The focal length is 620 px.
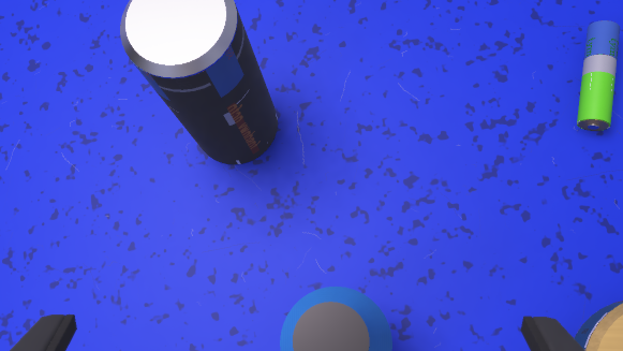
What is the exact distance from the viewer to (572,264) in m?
0.357

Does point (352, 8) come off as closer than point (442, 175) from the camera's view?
No

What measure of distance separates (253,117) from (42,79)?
0.578 feet

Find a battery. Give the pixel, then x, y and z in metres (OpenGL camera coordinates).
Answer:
[598, 76], at (0.169, 0.058, -0.368)

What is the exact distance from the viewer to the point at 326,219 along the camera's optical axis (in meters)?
0.377

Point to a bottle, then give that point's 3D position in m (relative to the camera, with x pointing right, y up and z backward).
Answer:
(336, 335), at (0.010, -0.062, -0.242)

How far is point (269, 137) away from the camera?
1.246 ft

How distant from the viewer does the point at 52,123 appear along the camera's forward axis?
1.352ft

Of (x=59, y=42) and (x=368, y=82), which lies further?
(x=59, y=42)

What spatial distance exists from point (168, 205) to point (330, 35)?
152 mm

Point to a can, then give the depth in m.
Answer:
(202, 68), 0.267 m

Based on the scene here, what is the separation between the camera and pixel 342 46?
409 millimetres

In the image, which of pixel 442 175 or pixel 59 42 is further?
pixel 59 42

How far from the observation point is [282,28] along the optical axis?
41.6 cm

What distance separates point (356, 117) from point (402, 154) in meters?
0.038

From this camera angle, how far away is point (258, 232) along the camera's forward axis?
0.379 metres

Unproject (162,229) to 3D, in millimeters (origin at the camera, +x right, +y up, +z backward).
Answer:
(-92, -33, -385)

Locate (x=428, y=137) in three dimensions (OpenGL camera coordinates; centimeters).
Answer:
(7.2, 2.3, -38.6)

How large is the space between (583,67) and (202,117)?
9.18 inches

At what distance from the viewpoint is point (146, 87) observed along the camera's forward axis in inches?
16.27
